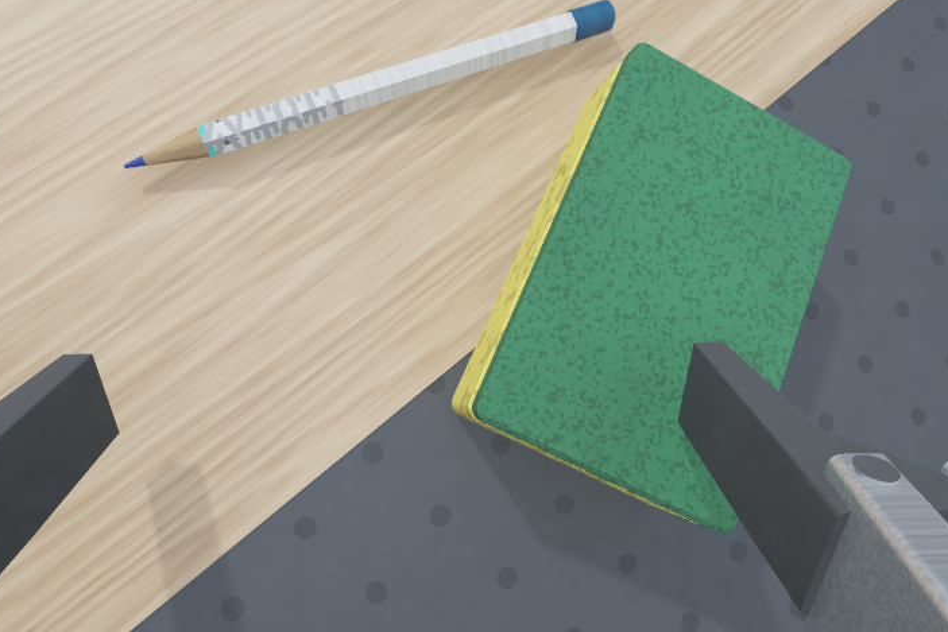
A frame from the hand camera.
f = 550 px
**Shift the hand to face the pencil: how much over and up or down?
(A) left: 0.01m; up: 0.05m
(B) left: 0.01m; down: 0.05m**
(A)

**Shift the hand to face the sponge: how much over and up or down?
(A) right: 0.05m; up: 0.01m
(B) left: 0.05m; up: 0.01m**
(A)

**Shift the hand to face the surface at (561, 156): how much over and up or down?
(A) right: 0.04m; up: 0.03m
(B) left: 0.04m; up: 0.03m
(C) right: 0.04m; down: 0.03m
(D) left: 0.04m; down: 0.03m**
(A)

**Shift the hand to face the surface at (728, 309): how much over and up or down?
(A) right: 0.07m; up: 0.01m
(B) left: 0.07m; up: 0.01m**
(A)

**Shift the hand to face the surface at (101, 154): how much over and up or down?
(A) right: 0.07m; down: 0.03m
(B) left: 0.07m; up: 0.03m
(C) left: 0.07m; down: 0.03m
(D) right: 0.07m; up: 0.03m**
(B)

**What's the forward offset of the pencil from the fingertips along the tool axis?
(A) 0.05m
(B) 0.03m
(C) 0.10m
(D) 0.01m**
(A)

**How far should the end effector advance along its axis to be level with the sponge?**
0.02m

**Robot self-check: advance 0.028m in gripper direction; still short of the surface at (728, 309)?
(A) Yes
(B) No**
(B)

